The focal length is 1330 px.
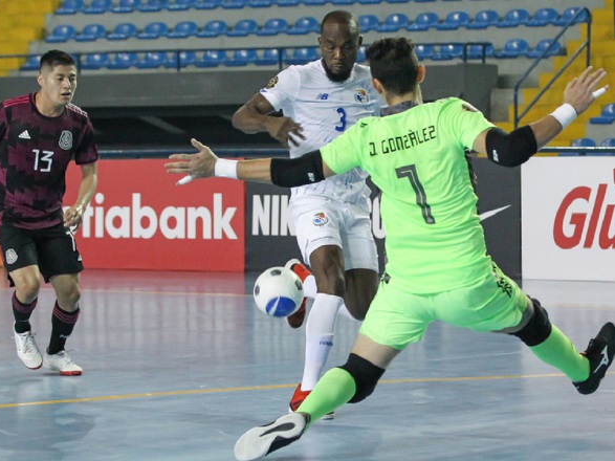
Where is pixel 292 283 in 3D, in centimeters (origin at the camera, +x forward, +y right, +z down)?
(785, -9, 31)

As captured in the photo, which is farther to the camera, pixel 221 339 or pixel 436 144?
pixel 221 339

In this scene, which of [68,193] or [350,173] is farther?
[68,193]

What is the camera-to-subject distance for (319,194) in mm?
7730

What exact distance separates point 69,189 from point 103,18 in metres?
8.24

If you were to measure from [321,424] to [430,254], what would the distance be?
5.44 feet

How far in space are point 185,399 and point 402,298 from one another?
8.09 feet

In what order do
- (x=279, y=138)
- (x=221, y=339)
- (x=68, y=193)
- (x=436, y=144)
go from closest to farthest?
(x=436, y=144) < (x=279, y=138) < (x=221, y=339) < (x=68, y=193)

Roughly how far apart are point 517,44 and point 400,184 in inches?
650

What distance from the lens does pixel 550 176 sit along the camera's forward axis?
16132 mm

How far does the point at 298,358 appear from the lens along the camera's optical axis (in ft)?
31.4

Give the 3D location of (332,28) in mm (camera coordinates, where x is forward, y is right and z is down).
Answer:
(7476, 141, -1134)

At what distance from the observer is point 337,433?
6.76 metres

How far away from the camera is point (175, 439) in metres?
6.57

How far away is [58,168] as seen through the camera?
8999 mm

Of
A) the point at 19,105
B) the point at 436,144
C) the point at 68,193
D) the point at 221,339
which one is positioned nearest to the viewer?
the point at 436,144

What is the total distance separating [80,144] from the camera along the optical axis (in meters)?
9.15

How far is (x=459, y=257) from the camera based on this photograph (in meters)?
5.70

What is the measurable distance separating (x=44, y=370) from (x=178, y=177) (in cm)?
873

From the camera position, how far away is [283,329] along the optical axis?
37.6ft

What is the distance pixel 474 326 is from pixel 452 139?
839 millimetres

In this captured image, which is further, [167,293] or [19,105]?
[167,293]

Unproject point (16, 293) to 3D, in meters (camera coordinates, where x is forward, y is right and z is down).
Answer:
(8.94, -1.96, 0.43)
